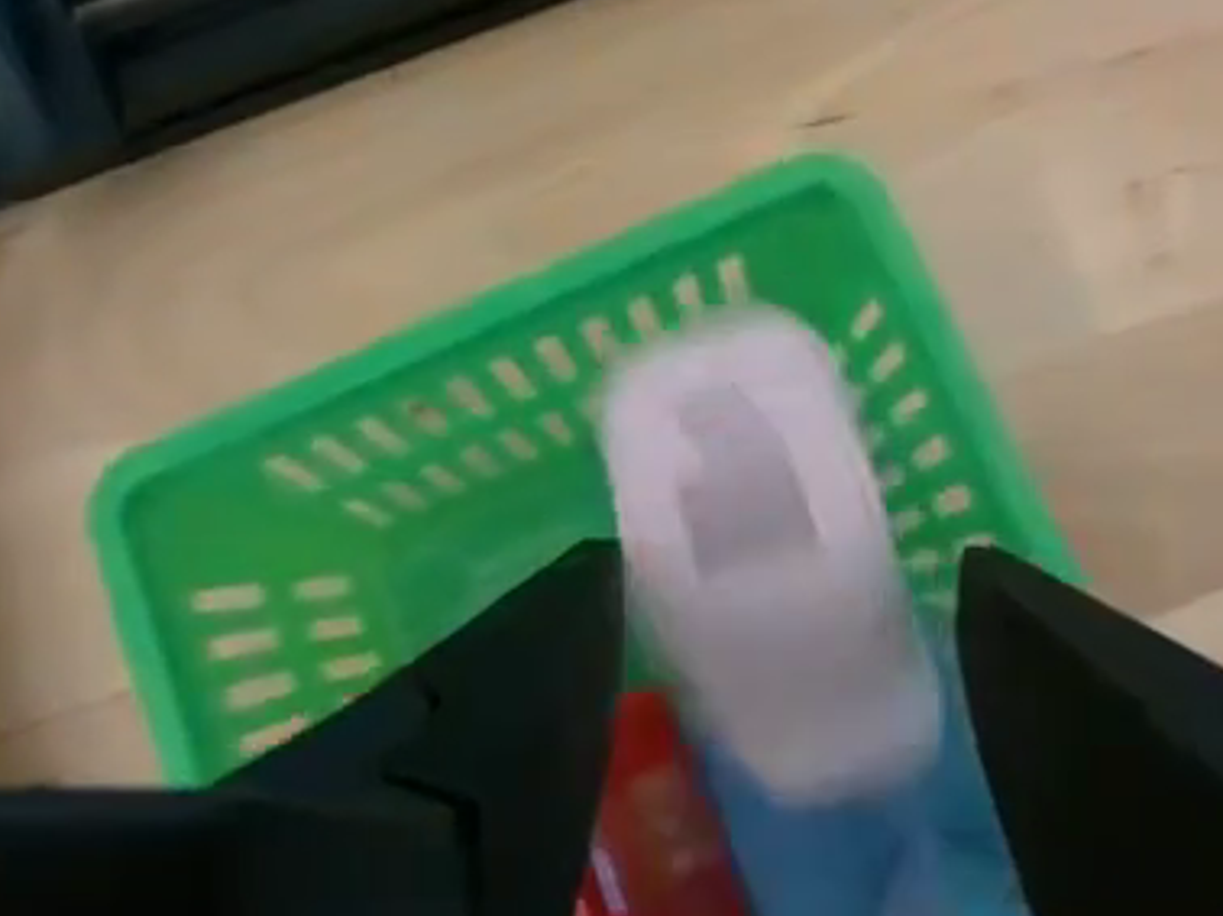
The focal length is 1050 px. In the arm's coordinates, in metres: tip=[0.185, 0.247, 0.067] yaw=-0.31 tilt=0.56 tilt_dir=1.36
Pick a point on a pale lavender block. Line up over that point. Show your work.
Pale lavender block: at (755, 542)
Going straight down, the gripper lands at: (780, 596)
Gap right in the image ≈ -0.003 m
Gap up in the image ≈ 0.007 m
Image right, in the arm's axes = (cos(yaw), sin(yaw)) = (cos(-0.31), sin(-0.31)) = (0.952, -0.305)
Image up, in the arm's axes = (-sin(yaw), cos(yaw)) = (0.305, 0.952)
Move = gap right * image right + gap up * image up = -0.003 * (0.952, -0.305) + 0.007 * (0.305, 0.952) = (-0.001, 0.008) m
New position = tip + move = (0.185, 0.247) + (-0.001, 0.008) = (0.184, 0.255) m
Length of the move = sqrt((-0.001)^2 + 0.008^2) = 0.008 m
Lined up to begin with (within 0.02 m)? 0.008 < 0.02, so yes
